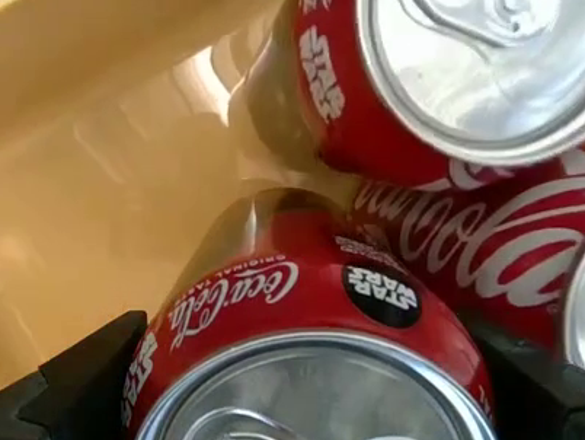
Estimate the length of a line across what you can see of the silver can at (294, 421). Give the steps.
Physical span ≈ 4.9 cm
Opposite edges: (144, 421), (486, 421)
Apparent span = 486 - 144 = 342 px
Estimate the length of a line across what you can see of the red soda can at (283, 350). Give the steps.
Physical span ≈ 5.5 cm
Opposite edges: (138, 350), (476, 350)
Apparent span = 476 - 138 = 338 px
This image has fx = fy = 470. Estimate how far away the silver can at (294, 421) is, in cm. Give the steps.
Distance = focal length * physical span / apparent span = 470 * 4.9 / 342 = 6.7 cm
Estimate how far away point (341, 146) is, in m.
0.101
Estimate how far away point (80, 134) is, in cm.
19.5
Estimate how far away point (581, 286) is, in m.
0.088
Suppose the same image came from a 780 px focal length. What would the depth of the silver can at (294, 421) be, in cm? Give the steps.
Distance = focal length * physical span / apparent span = 780 * 4.9 / 342 = 11.2 cm
